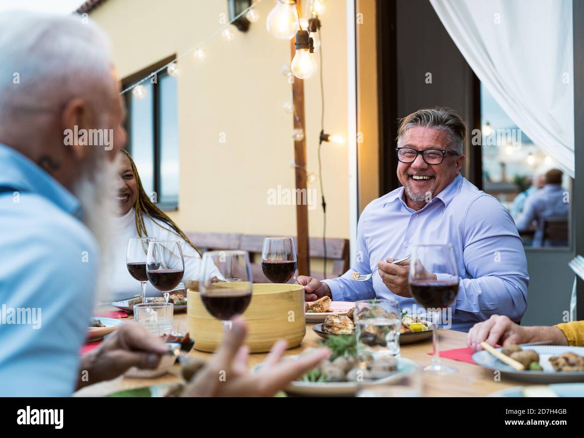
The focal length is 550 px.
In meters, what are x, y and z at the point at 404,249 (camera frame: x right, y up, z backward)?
(0.48, -0.13, -2.39)

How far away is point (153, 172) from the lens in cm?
703

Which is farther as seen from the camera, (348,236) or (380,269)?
(348,236)

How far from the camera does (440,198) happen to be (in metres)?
2.30

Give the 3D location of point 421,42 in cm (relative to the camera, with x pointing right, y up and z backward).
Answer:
(102, 139, -438)

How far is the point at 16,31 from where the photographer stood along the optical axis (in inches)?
30.1

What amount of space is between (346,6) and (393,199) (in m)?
2.05

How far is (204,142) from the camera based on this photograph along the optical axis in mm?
5824

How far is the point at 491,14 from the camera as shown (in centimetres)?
294

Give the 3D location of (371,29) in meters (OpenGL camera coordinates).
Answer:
(0.54, 1.30, -3.80)

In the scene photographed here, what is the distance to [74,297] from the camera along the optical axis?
649 mm

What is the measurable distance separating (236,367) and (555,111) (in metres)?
2.44

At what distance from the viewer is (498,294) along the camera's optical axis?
191 centimetres

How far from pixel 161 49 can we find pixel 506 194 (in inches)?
175

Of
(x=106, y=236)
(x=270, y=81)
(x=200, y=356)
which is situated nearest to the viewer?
(x=106, y=236)

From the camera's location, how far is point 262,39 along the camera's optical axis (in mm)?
4871

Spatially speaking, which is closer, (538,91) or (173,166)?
(538,91)

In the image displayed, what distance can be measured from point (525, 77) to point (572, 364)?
2.10 m

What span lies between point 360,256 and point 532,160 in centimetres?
479

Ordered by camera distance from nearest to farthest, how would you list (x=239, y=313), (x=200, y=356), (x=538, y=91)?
(x=239, y=313) → (x=200, y=356) → (x=538, y=91)

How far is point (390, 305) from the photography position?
3.98 ft

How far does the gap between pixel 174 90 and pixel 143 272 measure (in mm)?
5206
